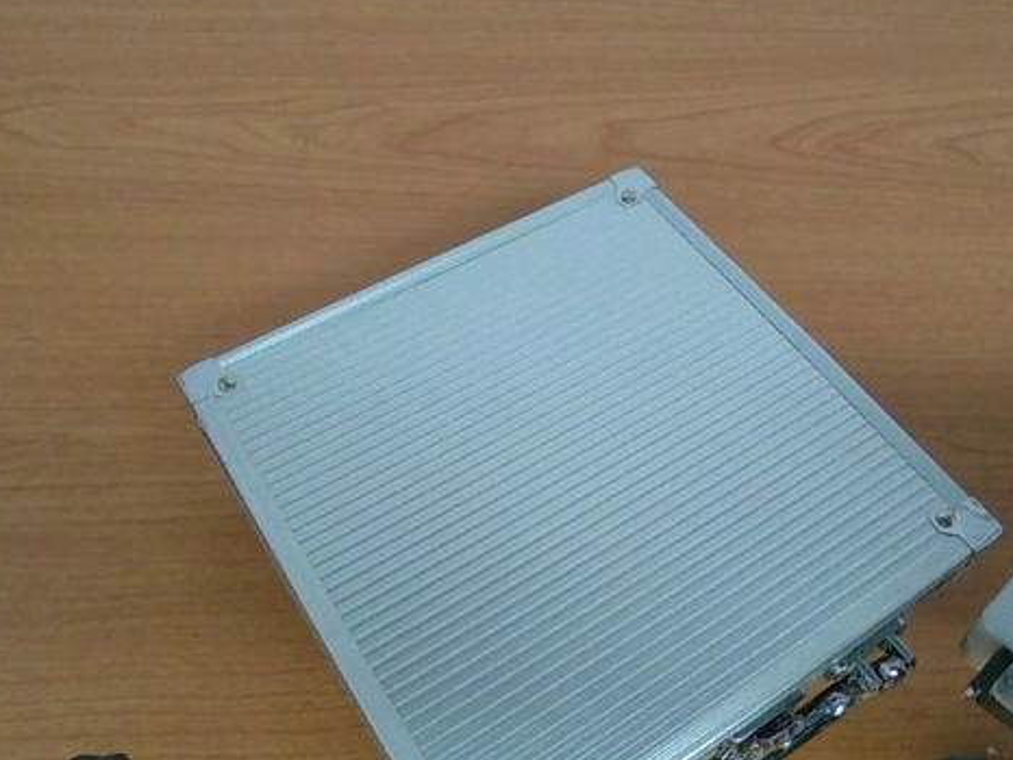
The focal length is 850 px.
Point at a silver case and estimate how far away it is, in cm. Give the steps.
Position in the image: (579, 509)
Edges: (326, 646), (826, 356)
Size in pixels = sqrt((826 - 326)^2 + (646 - 356)^2) = 578 px
Actual size ≈ 19.9 cm
Distance from the camera = focal length * actual size / size in pixels = 850 * 19.9 / 578 = 29.3 cm
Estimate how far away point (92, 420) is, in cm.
35.7
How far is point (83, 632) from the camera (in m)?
0.32
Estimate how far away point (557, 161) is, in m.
0.43
